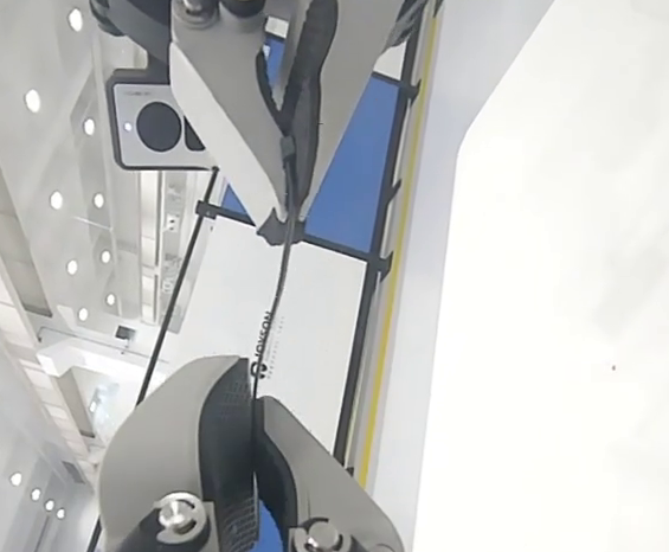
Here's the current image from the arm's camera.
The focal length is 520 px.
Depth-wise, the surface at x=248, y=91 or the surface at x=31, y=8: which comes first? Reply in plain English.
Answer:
The surface at x=248, y=91 is closer to the camera.
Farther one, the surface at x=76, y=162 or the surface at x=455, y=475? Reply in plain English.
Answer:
It's the surface at x=76, y=162.
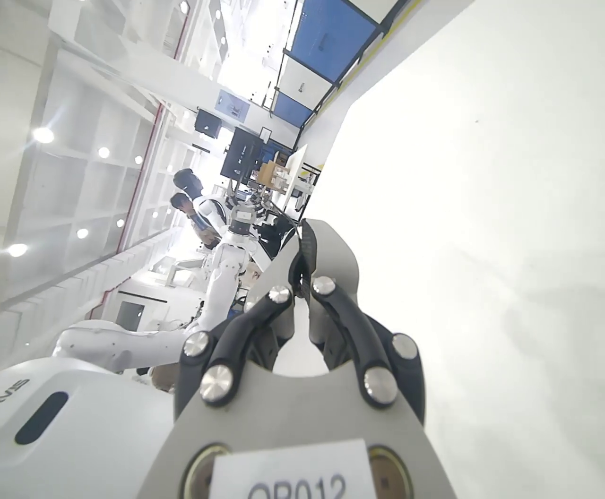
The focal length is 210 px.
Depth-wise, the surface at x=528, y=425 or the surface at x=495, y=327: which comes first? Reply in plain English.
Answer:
The surface at x=528, y=425 is closer to the camera.
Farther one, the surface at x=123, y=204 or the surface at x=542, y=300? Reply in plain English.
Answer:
It's the surface at x=123, y=204.
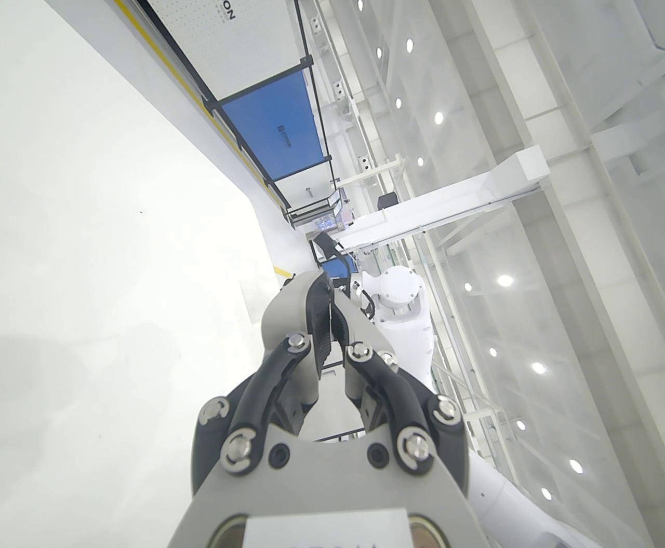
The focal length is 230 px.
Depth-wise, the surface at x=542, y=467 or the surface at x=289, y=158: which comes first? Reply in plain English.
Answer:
The surface at x=289, y=158 is closer to the camera.
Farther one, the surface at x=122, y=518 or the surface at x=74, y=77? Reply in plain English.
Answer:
It's the surface at x=74, y=77.
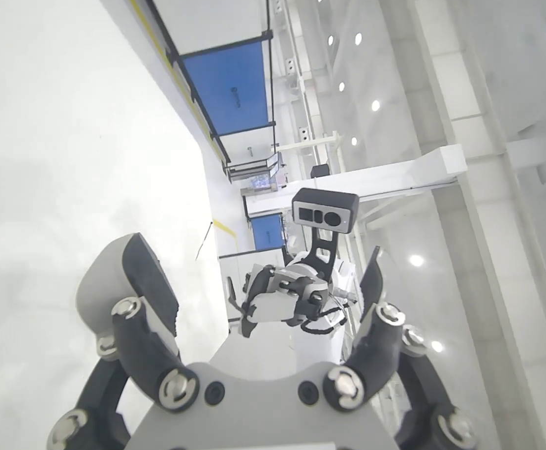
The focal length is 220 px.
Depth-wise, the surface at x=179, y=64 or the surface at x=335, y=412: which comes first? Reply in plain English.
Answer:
The surface at x=335, y=412 is closer to the camera.
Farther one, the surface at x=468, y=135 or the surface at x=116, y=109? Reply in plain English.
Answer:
It's the surface at x=468, y=135.
